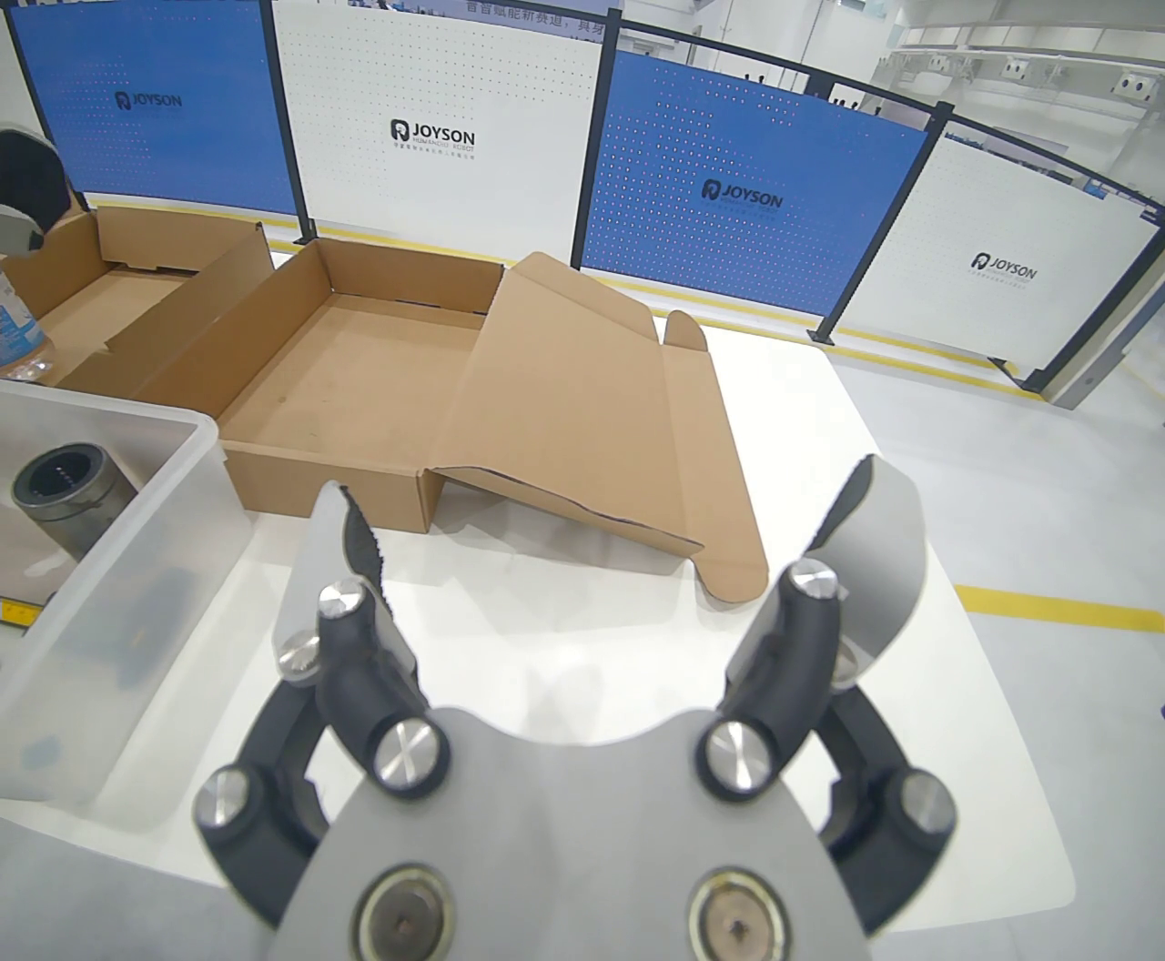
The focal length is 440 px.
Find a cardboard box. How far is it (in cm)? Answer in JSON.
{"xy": [366, 369], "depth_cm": 42.7}
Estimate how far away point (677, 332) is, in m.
0.539
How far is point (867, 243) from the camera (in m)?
2.091
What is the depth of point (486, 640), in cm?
27.1
